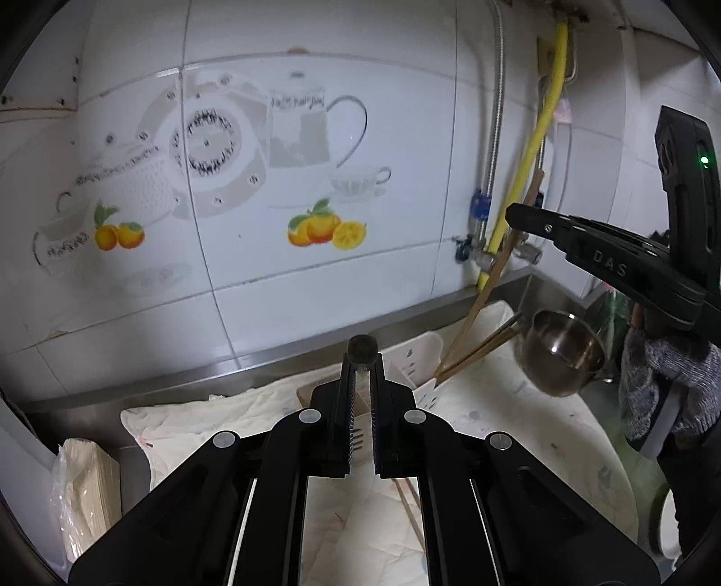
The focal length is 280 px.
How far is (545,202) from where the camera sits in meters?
0.511

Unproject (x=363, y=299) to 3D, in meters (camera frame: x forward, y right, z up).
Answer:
(0.407, 0.001, -0.012)

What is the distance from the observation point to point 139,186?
7.60 inches

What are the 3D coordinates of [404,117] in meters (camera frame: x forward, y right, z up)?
(0.286, 0.051, 0.210)

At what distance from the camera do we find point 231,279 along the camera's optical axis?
29.7cm

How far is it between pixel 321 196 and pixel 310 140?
6.6cm

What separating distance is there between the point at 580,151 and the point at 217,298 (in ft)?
2.186

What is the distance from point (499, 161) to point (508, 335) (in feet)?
0.969

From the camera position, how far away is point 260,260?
0.992 feet

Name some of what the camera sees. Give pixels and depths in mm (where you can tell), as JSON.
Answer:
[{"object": "white utensil holder", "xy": [416, 359], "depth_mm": 373}, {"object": "wooden chopstick", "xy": [478, 357], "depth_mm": 305}, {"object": "steel pot", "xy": [559, 352]}, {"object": "quilted cloth", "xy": [189, 432], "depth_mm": 311}]

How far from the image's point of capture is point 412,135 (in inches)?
11.95

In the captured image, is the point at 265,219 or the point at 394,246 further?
the point at 394,246

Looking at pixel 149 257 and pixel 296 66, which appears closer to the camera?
pixel 296 66

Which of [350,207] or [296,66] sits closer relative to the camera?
[296,66]

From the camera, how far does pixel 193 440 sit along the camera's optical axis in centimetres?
31.1

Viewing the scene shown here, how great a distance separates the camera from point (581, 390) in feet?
1.346

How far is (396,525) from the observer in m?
0.255

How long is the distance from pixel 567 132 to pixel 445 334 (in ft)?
1.585
